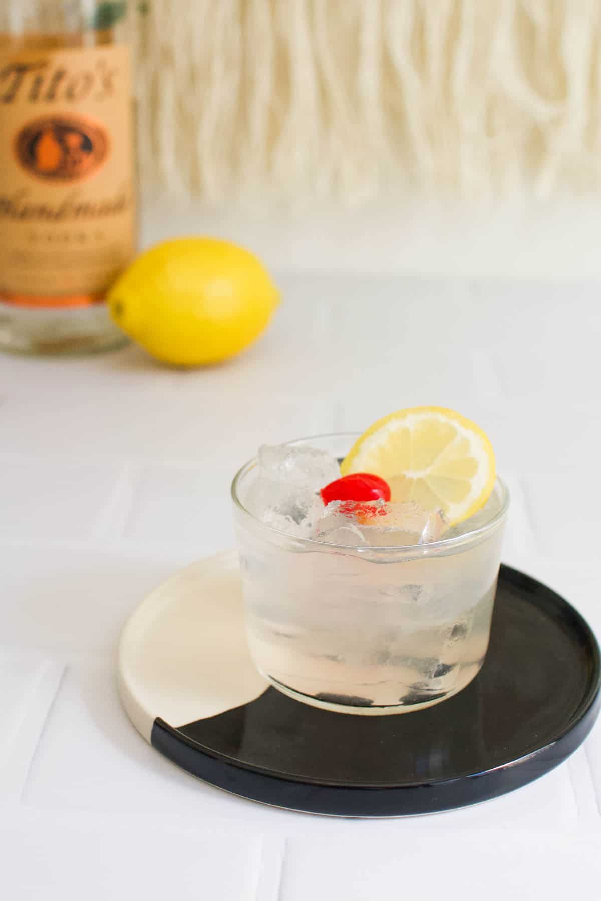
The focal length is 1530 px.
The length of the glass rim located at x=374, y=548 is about 7.9cm.
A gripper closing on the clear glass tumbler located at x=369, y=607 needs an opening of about 8.4cm.
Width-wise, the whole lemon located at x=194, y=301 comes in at 6.5cm.
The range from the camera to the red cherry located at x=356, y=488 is 47.6cm.
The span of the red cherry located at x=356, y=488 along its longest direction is 2.2cm.
